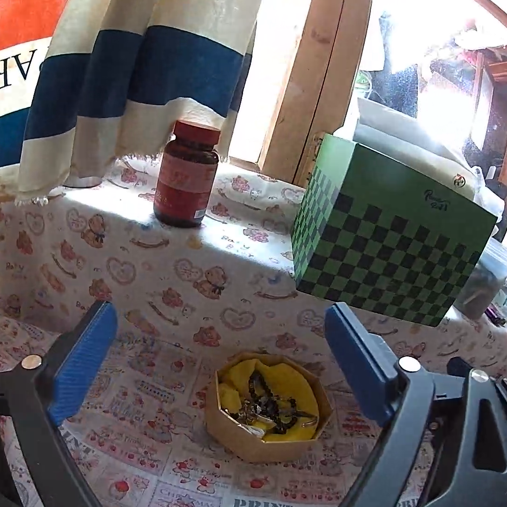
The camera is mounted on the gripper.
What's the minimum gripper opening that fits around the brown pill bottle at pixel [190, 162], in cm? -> 5.3 centimetres.
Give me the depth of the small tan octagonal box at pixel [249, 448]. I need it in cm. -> 18.7 centimetres.
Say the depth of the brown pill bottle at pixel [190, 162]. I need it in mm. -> 262 millimetres.
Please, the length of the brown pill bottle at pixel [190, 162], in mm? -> 103 millimetres.
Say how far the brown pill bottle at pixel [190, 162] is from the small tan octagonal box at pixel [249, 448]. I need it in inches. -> 10.4 inches.
